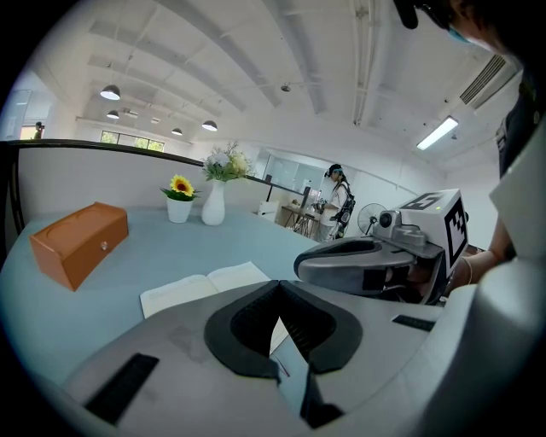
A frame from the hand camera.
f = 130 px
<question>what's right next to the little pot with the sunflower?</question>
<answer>a white vase of flowers</answer>
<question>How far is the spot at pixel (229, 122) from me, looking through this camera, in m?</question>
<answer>4.10</answer>
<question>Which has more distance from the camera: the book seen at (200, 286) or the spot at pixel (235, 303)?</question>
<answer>book seen at (200, 286)</answer>
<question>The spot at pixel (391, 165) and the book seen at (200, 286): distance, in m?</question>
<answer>4.16</answer>
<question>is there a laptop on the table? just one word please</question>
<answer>no</answer>
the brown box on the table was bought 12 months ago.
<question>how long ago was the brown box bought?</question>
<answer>12 months ago</answer>
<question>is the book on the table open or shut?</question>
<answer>the book is lying open.</answer>
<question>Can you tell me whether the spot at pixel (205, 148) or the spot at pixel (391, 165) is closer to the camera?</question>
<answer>spot at pixel (391, 165)</answer>
